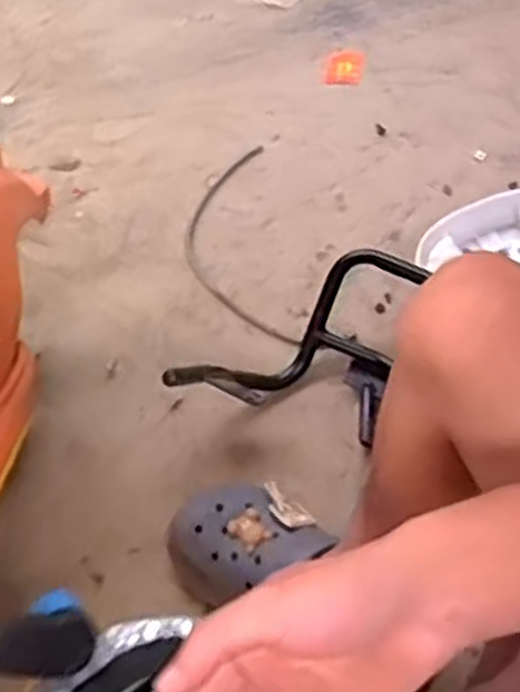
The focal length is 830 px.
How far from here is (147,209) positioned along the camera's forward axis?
3.605 feet

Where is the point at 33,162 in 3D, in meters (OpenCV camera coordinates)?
(-0.317, -0.259, 1.163)

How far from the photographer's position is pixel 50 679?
0.470 meters

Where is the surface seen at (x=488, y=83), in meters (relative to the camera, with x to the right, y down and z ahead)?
(0.335, -0.382, 1.148)

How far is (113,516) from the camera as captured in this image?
2.986ft

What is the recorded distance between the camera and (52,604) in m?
0.473

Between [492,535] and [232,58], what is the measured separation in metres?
0.996

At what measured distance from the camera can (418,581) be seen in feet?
1.272

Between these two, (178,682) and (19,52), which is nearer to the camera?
(178,682)

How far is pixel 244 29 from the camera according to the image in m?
1.254

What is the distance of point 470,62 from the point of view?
1175 millimetres

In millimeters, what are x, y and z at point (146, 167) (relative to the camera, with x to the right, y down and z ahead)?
(-156, -247, 1131)

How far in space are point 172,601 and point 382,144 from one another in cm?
62.2

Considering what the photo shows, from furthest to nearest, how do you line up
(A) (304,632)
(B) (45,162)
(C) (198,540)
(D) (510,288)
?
(B) (45,162) → (C) (198,540) → (D) (510,288) → (A) (304,632)

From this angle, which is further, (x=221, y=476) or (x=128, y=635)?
(x=221, y=476)

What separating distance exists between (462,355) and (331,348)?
47.4 centimetres

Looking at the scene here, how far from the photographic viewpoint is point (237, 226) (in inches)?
41.84

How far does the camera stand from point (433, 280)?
0.512 metres

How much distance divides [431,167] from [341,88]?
19.6 centimetres

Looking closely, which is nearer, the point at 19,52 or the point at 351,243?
the point at 351,243

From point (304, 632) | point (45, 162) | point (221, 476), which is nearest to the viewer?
point (304, 632)

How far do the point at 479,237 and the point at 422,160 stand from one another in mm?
151

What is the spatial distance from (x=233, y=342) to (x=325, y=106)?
39.7 centimetres
